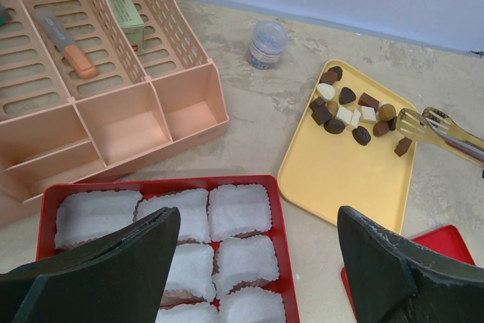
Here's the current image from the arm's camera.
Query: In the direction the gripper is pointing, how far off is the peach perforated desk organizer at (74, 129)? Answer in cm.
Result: around 16.9 centimetres
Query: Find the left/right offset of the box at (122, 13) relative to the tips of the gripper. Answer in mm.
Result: left by 190 millimetres
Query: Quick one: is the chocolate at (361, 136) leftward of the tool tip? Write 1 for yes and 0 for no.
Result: 0
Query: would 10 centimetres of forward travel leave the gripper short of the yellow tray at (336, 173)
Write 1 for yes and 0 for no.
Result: 1
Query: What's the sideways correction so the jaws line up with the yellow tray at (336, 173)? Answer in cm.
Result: right by 11.2 centimetres
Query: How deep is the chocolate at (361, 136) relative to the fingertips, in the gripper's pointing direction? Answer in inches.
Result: around 11.4 inches
